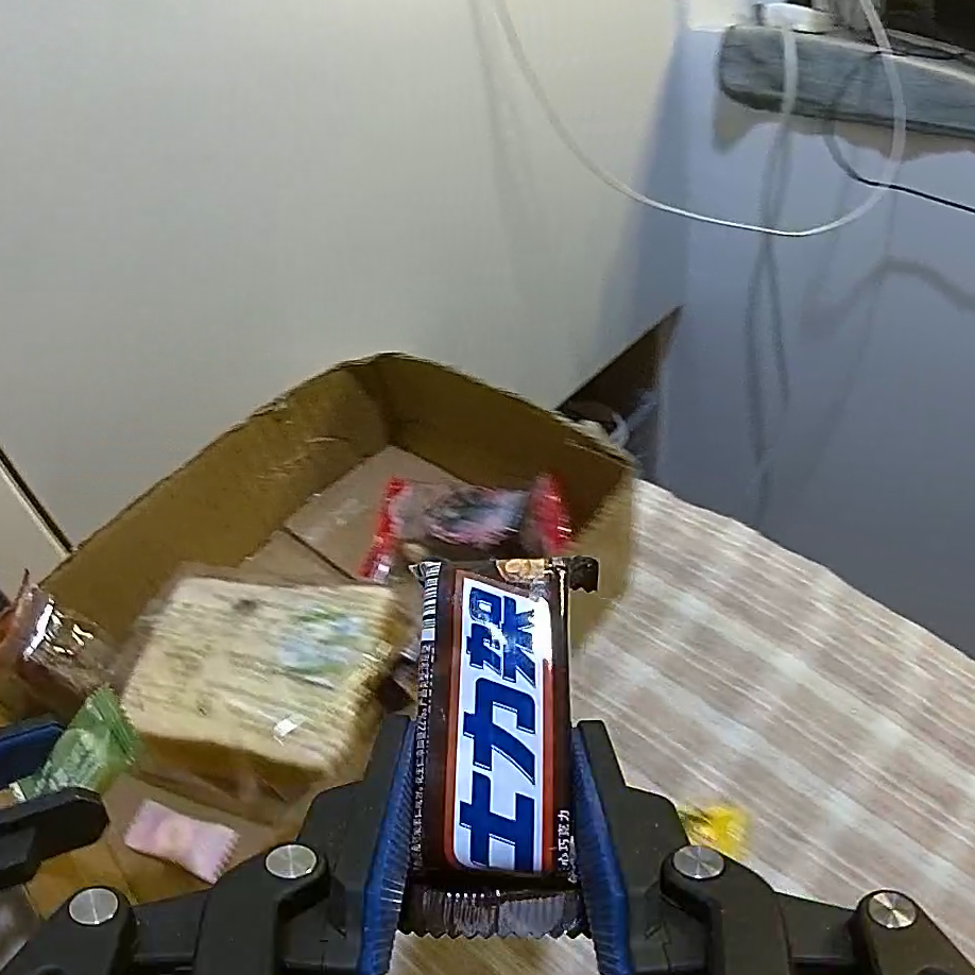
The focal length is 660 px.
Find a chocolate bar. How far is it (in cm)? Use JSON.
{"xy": [490, 823], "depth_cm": 10.1}
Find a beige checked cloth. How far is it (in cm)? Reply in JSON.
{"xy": [879, 762], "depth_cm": 20.5}
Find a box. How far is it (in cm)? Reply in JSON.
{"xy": [307, 468], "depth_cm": 32.3}
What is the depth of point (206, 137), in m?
0.238
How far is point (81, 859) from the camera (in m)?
0.197
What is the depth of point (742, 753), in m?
0.219
